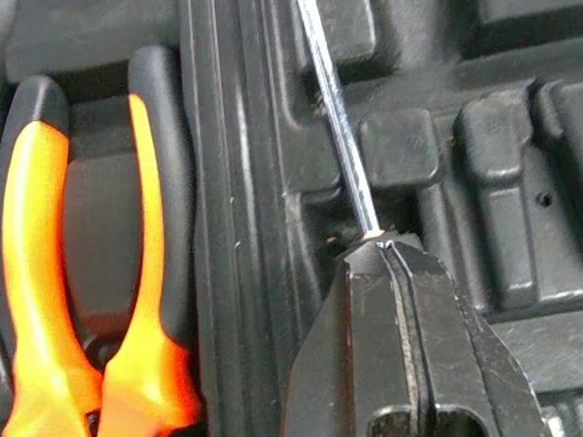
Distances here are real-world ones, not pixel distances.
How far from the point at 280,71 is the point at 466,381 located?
88 mm

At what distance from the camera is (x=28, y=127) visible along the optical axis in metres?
0.137

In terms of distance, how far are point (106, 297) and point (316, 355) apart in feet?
0.240

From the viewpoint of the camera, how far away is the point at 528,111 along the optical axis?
112mm

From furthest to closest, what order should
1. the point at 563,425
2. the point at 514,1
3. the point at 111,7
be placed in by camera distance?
the point at 111,7 → the point at 514,1 → the point at 563,425

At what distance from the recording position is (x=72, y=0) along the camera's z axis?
147mm

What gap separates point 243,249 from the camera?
0.112 meters

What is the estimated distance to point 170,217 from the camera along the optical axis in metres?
0.119

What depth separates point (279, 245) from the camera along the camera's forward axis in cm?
11.1

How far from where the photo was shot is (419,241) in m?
0.113

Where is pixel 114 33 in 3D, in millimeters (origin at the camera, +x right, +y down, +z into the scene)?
(-45, -48, 141)

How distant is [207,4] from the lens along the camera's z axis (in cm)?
13.1

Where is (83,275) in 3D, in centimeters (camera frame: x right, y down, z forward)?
(-4.8, 1.3, 12.8)

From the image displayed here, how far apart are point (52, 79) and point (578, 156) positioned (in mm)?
130

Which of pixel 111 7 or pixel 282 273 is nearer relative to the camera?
pixel 282 273

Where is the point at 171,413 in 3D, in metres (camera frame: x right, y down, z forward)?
(-0.024, 0.040, 0.109)

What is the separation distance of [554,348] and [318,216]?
0.057 m

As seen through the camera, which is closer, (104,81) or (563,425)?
(563,425)

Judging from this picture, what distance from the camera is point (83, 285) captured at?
0.417ft

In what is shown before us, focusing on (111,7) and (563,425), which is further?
(111,7)

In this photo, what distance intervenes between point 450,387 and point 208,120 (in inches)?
3.27

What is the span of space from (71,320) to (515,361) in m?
0.101

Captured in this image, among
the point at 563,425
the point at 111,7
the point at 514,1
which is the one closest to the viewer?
the point at 563,425
